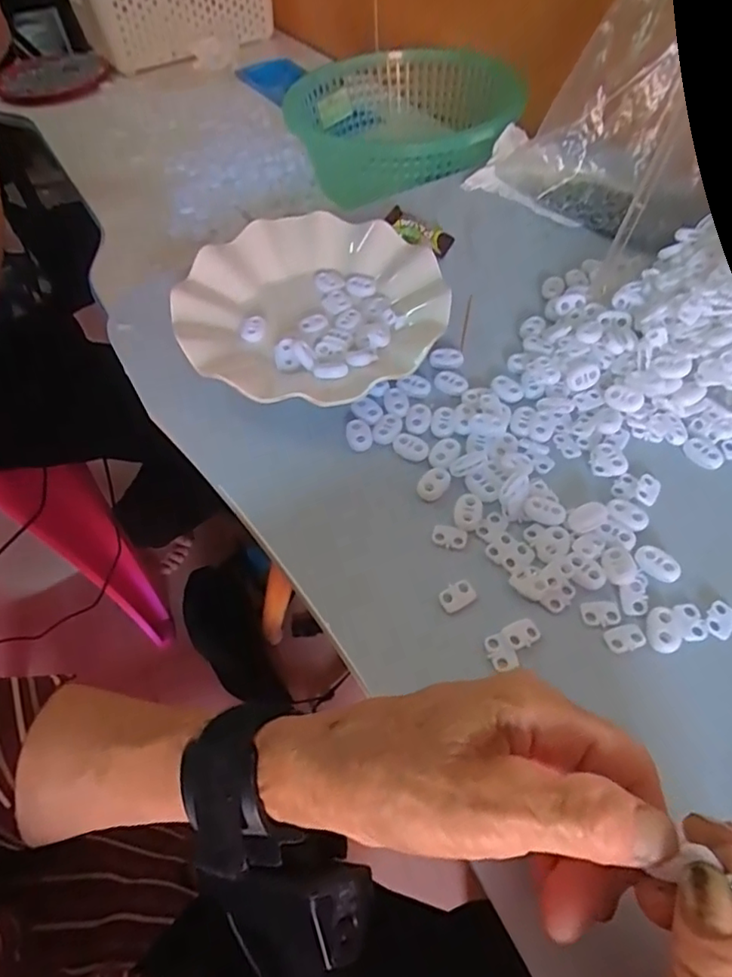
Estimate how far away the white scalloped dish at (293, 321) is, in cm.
39.6
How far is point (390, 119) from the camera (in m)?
0.552
